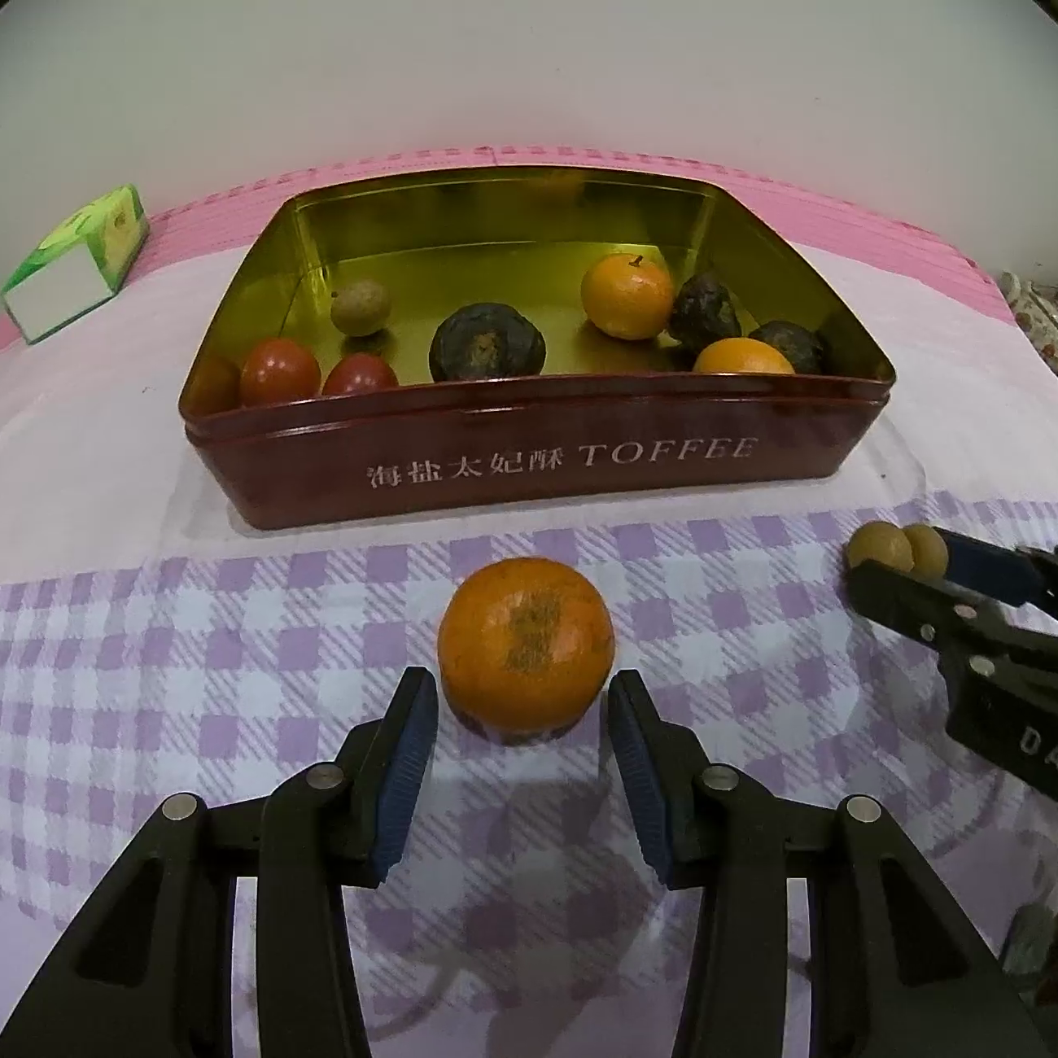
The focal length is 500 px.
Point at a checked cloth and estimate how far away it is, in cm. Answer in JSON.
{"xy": [111, 668], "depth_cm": 12.1}
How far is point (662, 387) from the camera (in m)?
0.121
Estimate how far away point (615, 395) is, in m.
0.122
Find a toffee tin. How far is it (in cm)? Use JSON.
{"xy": [558, 473], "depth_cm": 14.8}
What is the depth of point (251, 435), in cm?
11.4
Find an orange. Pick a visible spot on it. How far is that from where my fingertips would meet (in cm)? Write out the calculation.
Where the fingertips would meet: pixel (519, 680), depth ≈ 13.1 cm
Orange: pixel (526, 649), depth ≈ 10.3 cm
Ahead = object depth - fingertip depth = 10.3 - 13.1 = -2.8 cm
Right of the fingertips ≈ 0.2 cm
Down from the fingertips ≈ -1.4 cm
Straight-line distance = sqrt(ahead^2 + right^2 + down^2) = sqrt((-2.8)^2 + 0.2^2 + (-1.4)^2) = 3.1 cm
